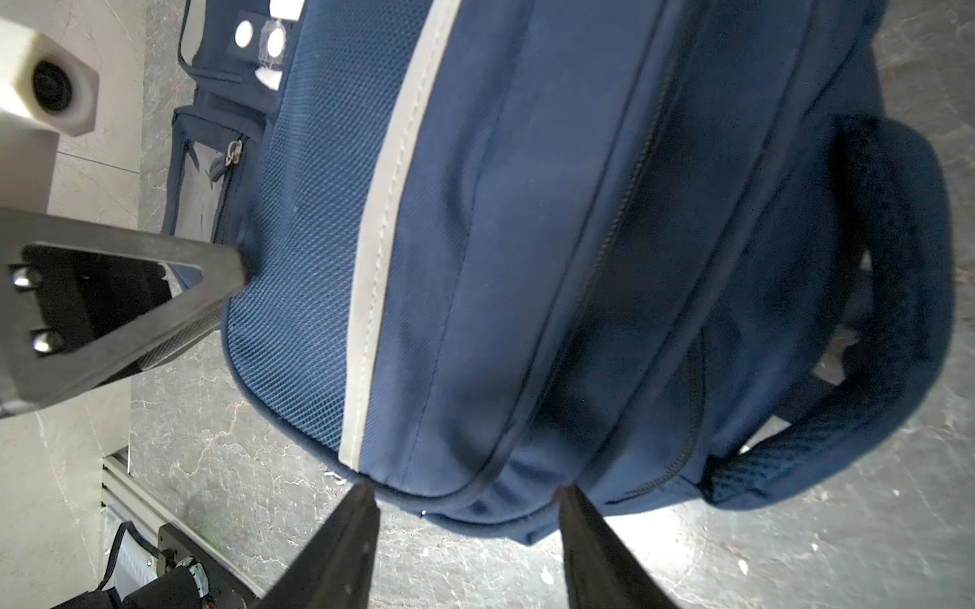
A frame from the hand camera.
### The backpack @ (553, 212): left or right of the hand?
Right.

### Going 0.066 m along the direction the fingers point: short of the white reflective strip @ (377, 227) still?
No.

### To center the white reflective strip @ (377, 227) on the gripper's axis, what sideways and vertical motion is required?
2.6 cm left / 6.5 cm up.

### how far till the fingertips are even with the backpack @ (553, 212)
1.8 cm.

